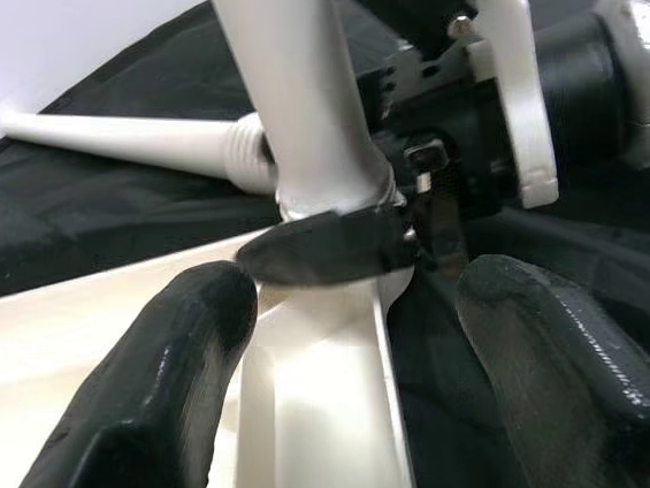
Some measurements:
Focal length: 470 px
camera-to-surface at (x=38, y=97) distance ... 45 cm
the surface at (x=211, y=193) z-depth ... 26 cm
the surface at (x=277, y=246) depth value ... 16 cm
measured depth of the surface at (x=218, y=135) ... 25 cm
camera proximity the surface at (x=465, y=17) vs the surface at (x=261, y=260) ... the surface at (x=465, y=17)
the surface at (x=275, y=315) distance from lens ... 17 cm
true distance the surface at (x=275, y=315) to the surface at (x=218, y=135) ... 13 cm
